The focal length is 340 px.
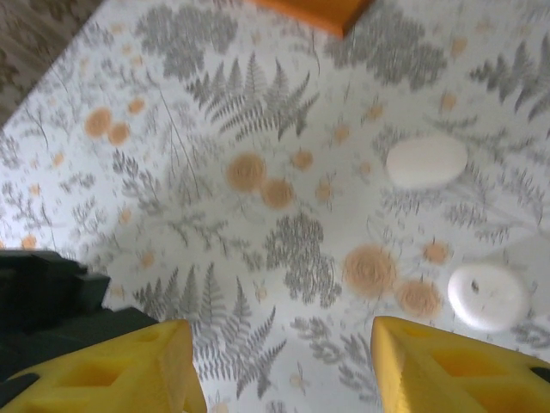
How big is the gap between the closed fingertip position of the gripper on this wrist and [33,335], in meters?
0.091

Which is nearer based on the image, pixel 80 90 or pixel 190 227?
pixel 190 227

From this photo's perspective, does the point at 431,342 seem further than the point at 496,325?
No

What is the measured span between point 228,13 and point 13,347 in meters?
0.399

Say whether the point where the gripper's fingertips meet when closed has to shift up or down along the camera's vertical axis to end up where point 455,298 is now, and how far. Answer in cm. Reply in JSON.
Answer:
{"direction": "down", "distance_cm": 2.9}

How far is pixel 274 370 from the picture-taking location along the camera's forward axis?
0.270m

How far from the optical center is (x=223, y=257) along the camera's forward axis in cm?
31.1

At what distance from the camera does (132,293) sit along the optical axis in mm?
328

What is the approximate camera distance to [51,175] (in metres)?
0.407

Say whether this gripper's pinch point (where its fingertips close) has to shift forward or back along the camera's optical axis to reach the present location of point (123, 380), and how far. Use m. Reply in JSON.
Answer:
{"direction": "back", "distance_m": 0.032}

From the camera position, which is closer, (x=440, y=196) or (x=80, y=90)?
(x=440, y=196)

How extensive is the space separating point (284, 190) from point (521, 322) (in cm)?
20.6

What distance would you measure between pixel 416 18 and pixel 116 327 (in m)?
0.360

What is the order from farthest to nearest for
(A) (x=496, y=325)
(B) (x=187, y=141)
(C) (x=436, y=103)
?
(B) (x=187, y=141)
(C) (x=436, y=103)
(A) (x=496, y=325)

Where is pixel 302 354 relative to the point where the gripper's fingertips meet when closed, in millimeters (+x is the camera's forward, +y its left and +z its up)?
(175, -19, -83)

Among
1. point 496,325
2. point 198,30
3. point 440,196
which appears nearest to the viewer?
point 496,325

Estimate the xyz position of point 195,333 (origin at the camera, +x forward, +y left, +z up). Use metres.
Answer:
(0.298, 0.073, -0.113)

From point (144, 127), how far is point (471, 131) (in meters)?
0.334

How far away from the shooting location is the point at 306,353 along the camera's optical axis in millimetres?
267

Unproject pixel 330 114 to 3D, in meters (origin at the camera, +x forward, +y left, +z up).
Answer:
(0.321, -0.051, 0.087)

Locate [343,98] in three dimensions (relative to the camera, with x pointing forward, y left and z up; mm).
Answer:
(322, -63, 103)

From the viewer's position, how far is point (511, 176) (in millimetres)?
260

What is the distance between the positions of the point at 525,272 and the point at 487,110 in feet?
0.441

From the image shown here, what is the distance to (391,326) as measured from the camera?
0.268 feet

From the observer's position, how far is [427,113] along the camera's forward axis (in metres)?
0.294

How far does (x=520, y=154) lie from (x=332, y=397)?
24.0 centimetres

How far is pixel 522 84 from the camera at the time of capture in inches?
10.93
